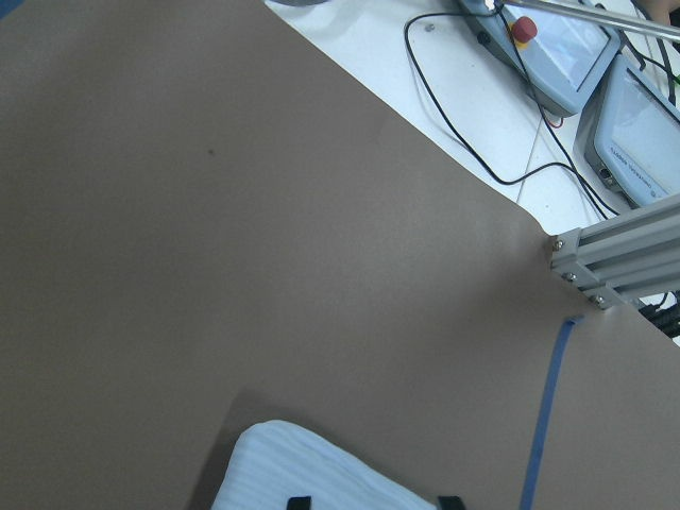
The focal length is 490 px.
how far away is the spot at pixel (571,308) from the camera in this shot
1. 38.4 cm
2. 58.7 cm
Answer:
1
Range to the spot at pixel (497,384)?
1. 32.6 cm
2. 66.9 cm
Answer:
1
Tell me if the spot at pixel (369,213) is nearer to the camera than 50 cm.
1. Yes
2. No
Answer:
1
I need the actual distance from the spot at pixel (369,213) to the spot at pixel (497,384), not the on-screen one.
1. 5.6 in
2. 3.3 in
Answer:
1
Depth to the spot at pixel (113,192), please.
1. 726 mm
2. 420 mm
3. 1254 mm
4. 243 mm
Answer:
4
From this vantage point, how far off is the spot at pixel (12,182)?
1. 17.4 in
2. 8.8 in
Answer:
2
